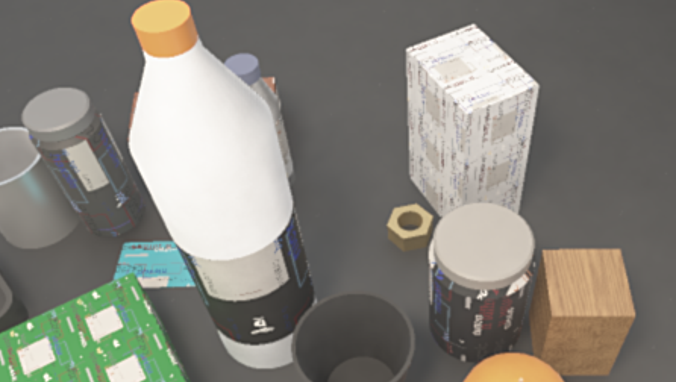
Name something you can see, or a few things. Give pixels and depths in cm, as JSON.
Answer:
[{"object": "card", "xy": [153, 264], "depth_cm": 65.9}, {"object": "jar", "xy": [84, 161], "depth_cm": 61.3}]

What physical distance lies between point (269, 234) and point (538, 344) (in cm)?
23.8

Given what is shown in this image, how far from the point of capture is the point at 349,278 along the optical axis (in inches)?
24.58

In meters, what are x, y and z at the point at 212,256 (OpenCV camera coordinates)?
(-0.082, 0.045, 0.455)

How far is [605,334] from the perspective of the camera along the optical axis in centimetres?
48.2

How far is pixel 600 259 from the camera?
49.7cm

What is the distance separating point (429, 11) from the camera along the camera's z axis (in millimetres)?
901

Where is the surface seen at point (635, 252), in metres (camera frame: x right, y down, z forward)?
(0.281, 0.057, 0.608)

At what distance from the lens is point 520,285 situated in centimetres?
47.7

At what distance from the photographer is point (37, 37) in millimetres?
943

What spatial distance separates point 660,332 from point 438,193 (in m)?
0.235

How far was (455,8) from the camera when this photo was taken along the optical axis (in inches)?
35.46

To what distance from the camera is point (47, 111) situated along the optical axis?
1.972 ft
